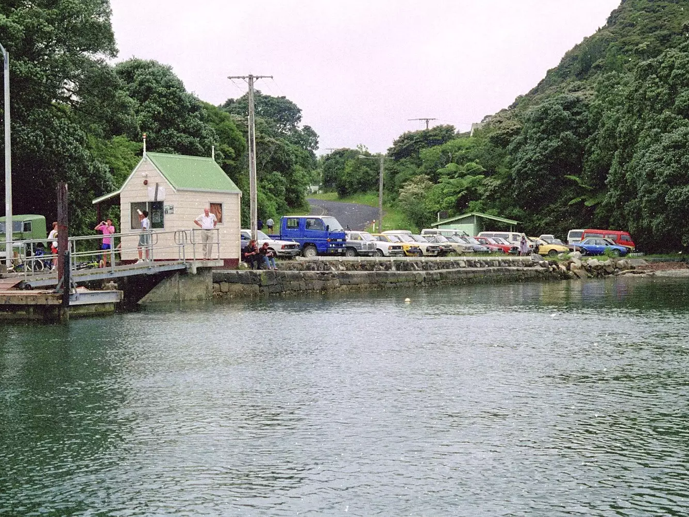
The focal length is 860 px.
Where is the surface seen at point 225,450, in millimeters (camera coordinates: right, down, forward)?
(-1381, 2230, 9944)

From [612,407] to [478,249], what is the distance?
42.6 metres

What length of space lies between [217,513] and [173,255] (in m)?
23.5

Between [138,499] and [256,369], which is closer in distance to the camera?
[138,499]

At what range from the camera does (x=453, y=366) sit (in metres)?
15.7

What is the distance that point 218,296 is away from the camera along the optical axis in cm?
3192

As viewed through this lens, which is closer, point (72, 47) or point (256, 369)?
point (256, 369)

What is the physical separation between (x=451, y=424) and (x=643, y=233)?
1999 inches

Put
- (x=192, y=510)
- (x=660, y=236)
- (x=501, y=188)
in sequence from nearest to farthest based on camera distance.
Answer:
(x=192, y=510), (x=660, y=236), (x=501, y=188)

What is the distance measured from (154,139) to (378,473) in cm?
4996

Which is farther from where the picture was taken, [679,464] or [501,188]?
[501,188]

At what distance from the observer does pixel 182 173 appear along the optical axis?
31444mm

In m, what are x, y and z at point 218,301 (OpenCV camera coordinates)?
(-4.53, 1.55, 30.75)

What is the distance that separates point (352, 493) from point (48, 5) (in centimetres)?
3638

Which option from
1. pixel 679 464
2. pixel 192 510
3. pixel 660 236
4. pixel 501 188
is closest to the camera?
pixel 192 510

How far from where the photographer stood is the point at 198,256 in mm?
31042

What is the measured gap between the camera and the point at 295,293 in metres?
35.0

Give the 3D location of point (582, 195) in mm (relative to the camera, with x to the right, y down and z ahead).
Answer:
(17995, -4762, 65126)

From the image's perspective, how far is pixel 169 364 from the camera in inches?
636

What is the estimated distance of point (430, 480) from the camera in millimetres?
8772

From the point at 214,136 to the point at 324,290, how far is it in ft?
87.3

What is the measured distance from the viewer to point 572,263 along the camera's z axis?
4859 cm

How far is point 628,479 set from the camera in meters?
8.82
